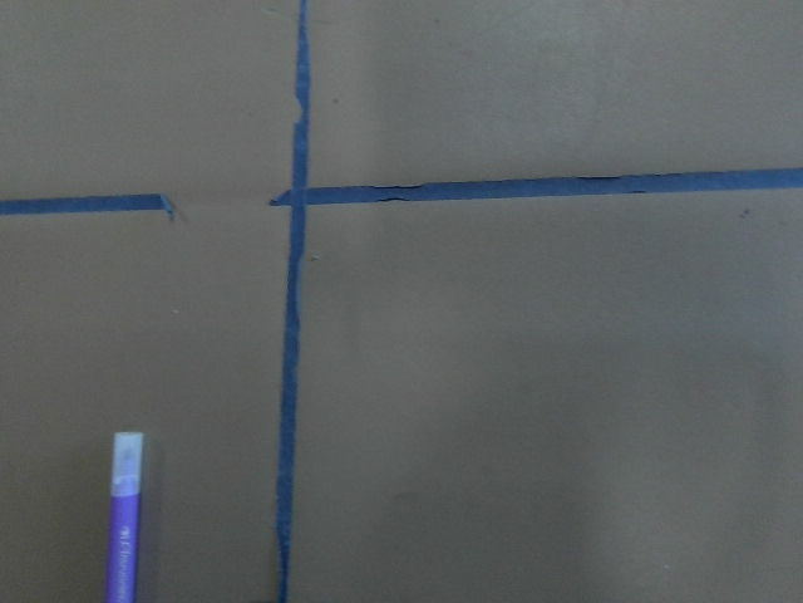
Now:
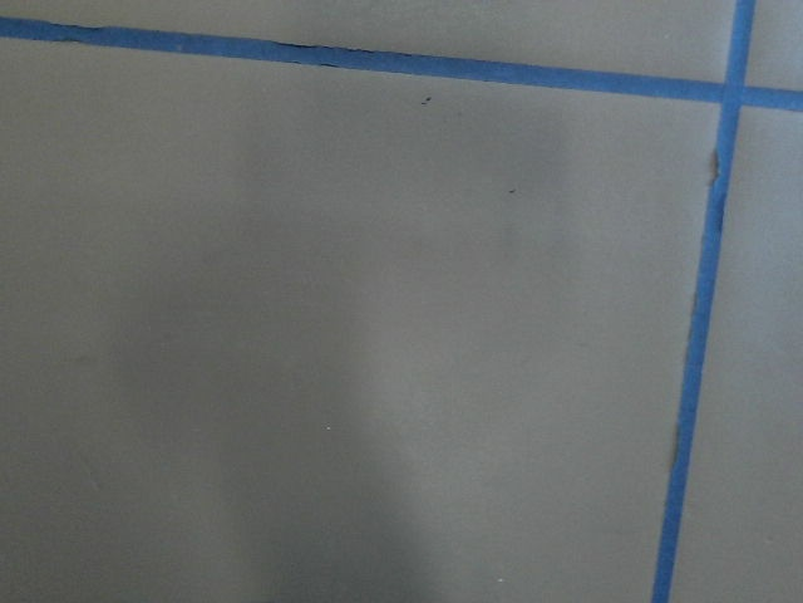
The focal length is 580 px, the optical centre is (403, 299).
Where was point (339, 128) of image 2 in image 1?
[595, 242]
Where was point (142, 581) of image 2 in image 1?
out of view
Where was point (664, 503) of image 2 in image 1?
out of view
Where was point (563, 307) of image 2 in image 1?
out of view
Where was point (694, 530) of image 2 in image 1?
out of view
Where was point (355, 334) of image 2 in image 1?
[630, 449]
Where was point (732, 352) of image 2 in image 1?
out of view
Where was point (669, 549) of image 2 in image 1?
out of view
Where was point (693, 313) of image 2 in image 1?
out of view
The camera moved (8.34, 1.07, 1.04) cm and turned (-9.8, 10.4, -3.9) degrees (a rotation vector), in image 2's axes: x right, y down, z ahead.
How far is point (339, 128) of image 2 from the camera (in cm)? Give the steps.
Match in image 1: (595, 242)
Lens distortion: small
With the camera's turn undone = (595, 242) rotated by (9.8, -10.4, 3.9) degrees = (494, 153)
Parallax in x = 494 - 339 = 155 px
Pixels from centre = 494 - 403 = 91 px
Depth = (focal length × move right - pixels from centre × move ahead) / parallax = (580 × 8.34 - 91 × 1.04) / 155 = (4837.2 - 94.64) / 155 = 4742.56 / 155 = 30.6 cm
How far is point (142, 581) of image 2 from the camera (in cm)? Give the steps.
Match in image 1: out of view, so can't triangulate
Estimated depth ≈ 33.3 cm
